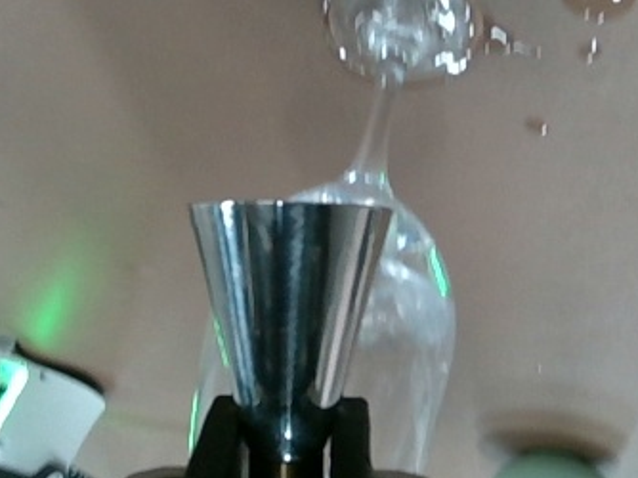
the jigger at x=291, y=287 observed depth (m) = 0.134
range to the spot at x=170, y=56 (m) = 0.356
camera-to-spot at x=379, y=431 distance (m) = 0.227
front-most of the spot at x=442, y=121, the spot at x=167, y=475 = spot at x=167, y=475
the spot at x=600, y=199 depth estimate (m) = 0.380
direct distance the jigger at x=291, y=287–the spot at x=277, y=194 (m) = 0.309
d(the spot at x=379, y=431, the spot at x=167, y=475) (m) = 0.106
